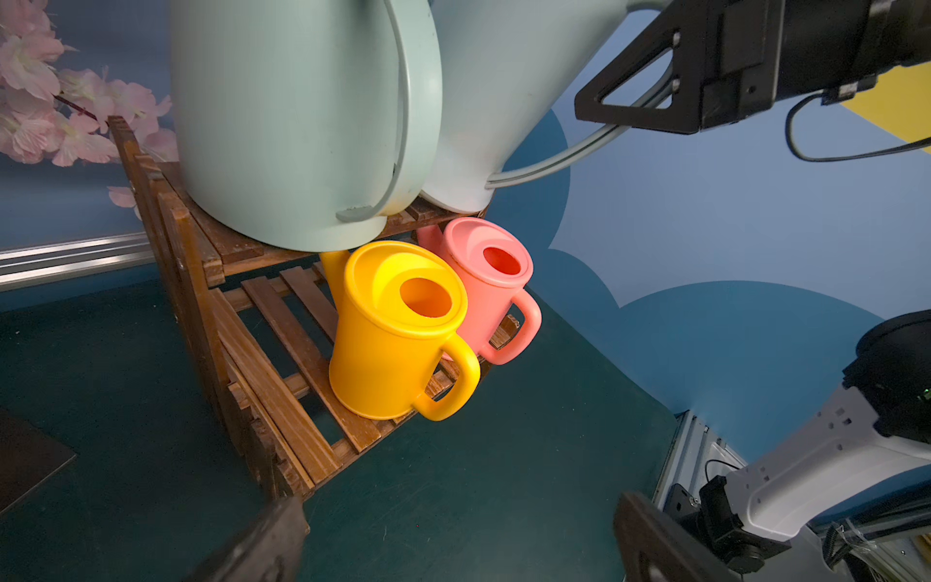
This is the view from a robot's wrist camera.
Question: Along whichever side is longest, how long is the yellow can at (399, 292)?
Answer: 13.9 cm

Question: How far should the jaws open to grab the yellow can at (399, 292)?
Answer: 9.2 cm

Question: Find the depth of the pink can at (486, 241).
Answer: 31.0 cm

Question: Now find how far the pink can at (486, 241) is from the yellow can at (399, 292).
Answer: 11.8 cm

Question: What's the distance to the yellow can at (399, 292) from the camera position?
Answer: 22.6 cm

